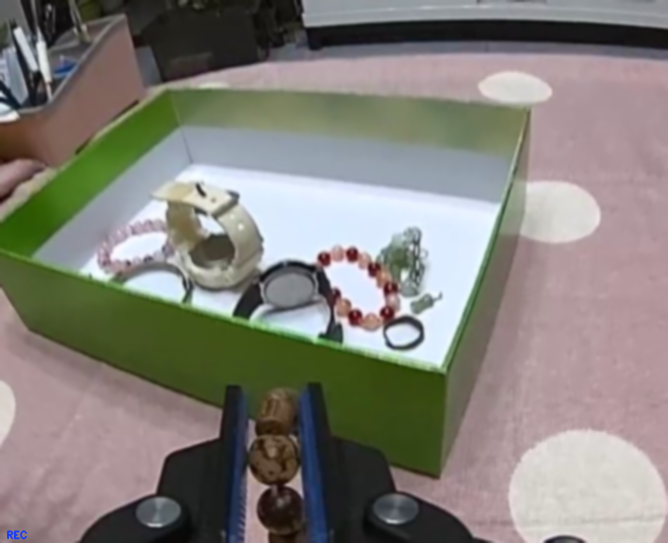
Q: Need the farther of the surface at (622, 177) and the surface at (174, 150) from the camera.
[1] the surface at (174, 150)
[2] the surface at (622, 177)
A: [1]
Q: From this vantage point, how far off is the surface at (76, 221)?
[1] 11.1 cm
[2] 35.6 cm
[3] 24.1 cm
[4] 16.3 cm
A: [2]
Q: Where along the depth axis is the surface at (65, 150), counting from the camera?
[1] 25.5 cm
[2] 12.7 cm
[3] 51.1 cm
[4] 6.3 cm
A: [3]
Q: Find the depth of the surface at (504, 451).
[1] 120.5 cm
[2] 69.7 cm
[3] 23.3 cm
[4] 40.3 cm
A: [3]
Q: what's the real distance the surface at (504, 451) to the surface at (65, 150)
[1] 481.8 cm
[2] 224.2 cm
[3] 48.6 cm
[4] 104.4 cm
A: [3]
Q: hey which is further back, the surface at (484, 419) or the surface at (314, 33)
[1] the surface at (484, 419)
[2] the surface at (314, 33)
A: [2]
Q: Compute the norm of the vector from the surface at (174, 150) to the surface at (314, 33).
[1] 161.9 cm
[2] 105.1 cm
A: [1]
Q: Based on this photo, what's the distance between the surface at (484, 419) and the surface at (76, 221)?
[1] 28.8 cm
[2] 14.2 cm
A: [1]
